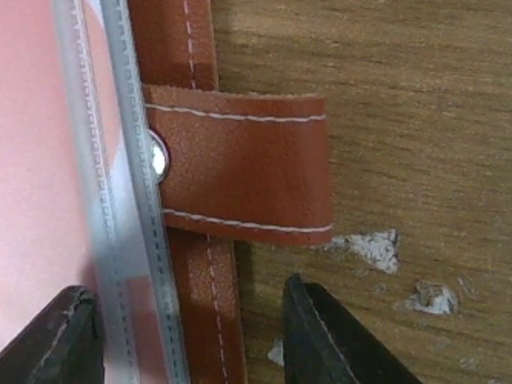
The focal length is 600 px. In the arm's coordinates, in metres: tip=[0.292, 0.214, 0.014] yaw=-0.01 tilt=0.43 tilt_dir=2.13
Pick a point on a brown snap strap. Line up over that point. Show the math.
Brown snap strap: at (243, 166)
Where the gripper would land: (194, 319)
Offset right in the picture ≈ 0.009 m
Offset up in the picture ≈ 0.026 m
Picture right, in the arm's axes = (cos(yaw), sin(yaw)) = (cos(-0.01), sin(-0.01)) = (1.000, -0.010)
Picture up, in the arm's axes = (-sin(yaw), cos(yaw)) = (0.010, 1.000)
Move = offset right × picture right + offset up × picture up = 0.009 × (1.000, -0.010) + 0.026 × (0.010, 1.000) = (0.009, 0.026) m
New position = tip + move = (0.292, 0.214) + (0.009, 0.026) = (0.301, 0.240) m
Distance to move = √(0.009² + 0.026²) = 0.028 m
Lined up to begin with (within 0.02 m)? 0.028 ≥ 0.02, so no
